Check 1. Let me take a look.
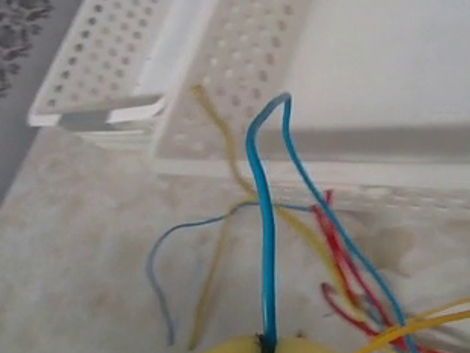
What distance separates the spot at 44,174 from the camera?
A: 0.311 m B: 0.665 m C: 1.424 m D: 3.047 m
B
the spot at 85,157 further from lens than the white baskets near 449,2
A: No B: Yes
B
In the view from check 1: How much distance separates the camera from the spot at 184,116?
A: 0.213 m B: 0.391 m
B
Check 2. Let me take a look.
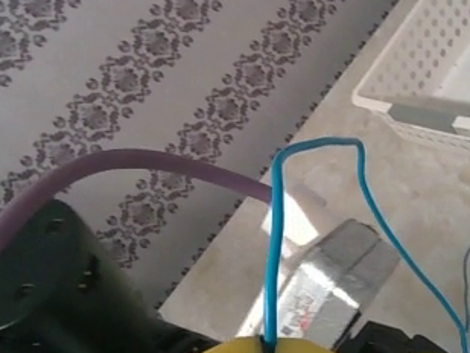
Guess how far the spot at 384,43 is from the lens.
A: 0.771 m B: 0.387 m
A
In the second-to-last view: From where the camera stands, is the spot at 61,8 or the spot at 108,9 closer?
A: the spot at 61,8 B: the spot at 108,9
B
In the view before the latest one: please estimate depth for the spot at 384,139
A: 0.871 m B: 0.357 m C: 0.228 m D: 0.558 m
B
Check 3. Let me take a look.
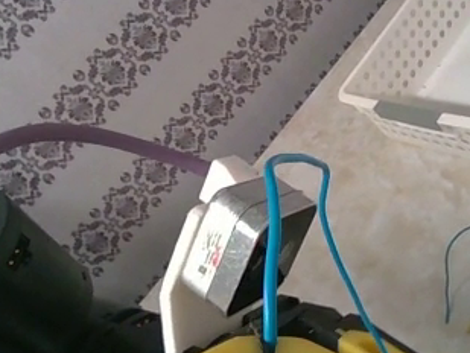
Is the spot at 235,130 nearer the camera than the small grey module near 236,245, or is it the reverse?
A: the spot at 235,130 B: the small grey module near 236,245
B
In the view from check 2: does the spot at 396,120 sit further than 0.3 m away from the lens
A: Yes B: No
A
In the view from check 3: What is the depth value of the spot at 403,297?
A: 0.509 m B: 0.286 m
A
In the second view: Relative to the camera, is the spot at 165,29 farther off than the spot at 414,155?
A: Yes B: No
A
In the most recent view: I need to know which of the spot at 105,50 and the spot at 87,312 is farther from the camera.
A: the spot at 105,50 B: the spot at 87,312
A
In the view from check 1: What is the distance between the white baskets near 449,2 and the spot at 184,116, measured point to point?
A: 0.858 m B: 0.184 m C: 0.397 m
B
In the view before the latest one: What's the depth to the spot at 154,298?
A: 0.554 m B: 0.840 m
B
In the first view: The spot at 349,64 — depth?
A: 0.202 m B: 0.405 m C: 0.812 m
B
